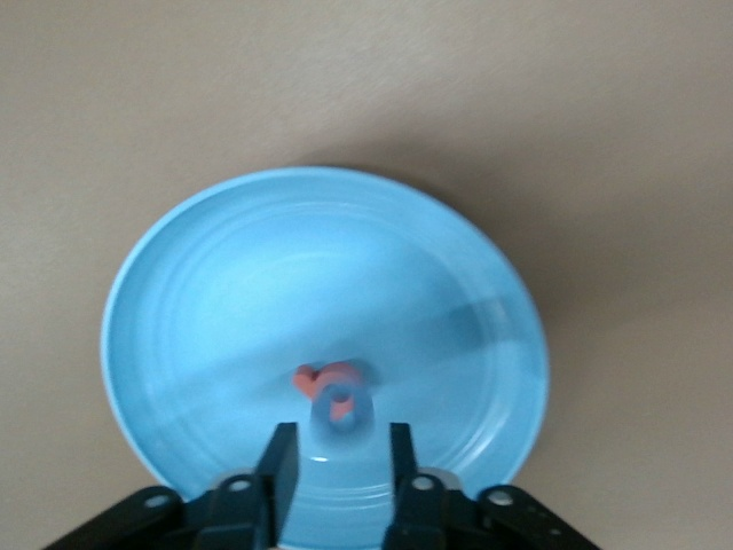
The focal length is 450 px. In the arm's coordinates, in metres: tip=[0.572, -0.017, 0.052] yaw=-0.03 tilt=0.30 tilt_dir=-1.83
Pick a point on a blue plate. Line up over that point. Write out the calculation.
Blue plate: pixel (172, 287)
Where the gripper would land: (355, 372)
Offset right in the image ≈ -0.081 m
Offset up in the image ≈ 0.043 m
Image right, in the arm's axes = (cos(yaw), sin(yaw)) = (cos(-0.03), sin(-0.03)) = (1.000, -0.030)
Image up, in the arm's axes = (-sin(yaw), cos(yaw)) = (0.030, 1.000)
Move = offset right × image right + offset up × image up = -0.081 × (1.000, -0.030) + 0.043 × (0.030, 1.000) = (-0.080, 0.045) m
Goal = tip + move = (0.572, -0.017) + (-0.080, 0.045) = (0.492, 0.028) m
Length of the move = √((-0.080)² + 0.045²) = 0.092 m
Lined up to begin with (within 0.02 m)? 0.092 ≥ 0.02, so no
